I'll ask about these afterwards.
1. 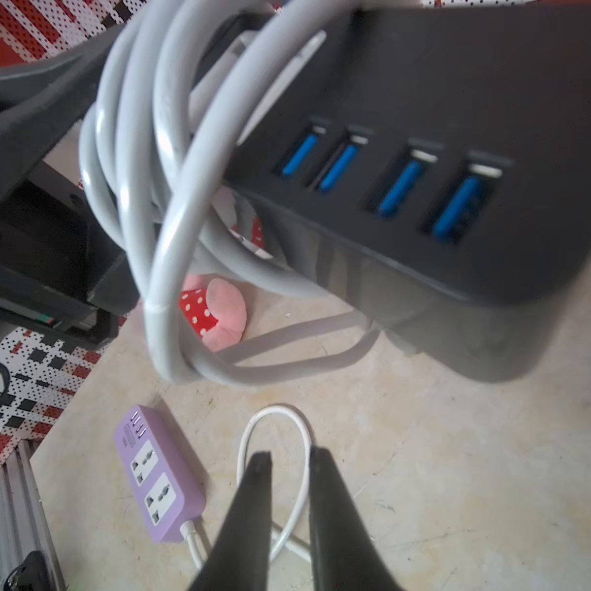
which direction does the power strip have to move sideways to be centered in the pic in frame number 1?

right

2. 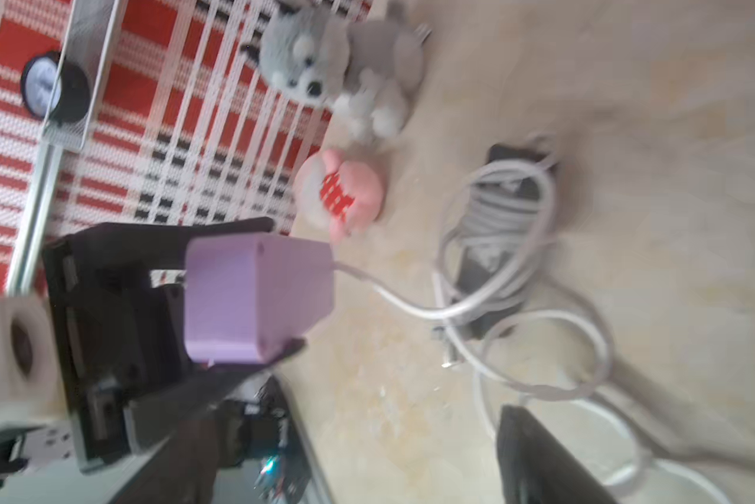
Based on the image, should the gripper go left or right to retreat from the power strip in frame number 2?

right

